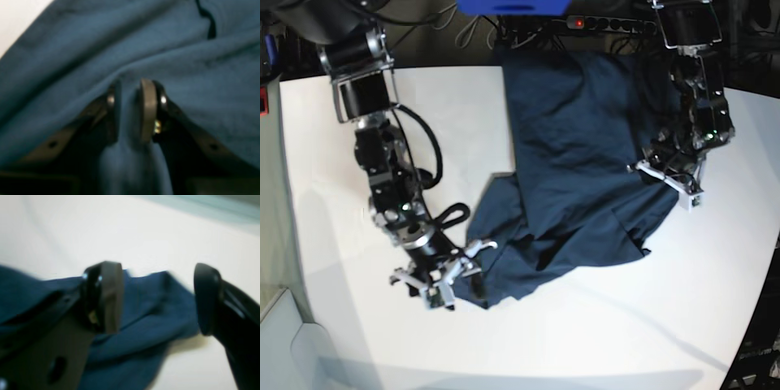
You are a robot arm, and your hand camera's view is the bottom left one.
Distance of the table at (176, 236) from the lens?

About 0.370 m

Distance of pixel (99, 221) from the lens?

About 0.395 m

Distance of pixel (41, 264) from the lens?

About 0.331 m

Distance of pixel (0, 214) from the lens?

About 0.404 m

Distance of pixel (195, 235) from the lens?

About 0.370 m

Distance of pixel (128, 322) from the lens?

About 0.261 m

